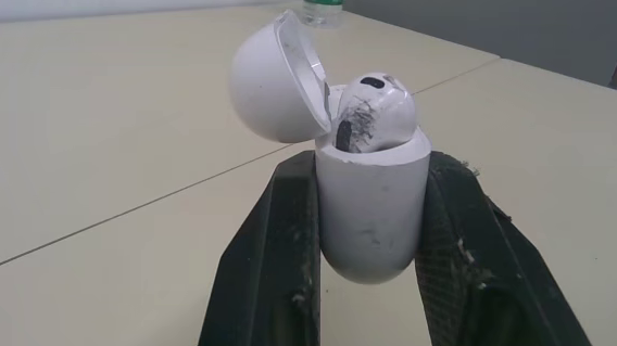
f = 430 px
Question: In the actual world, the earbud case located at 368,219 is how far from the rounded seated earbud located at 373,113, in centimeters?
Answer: Straight line: 1.8 centimeters.

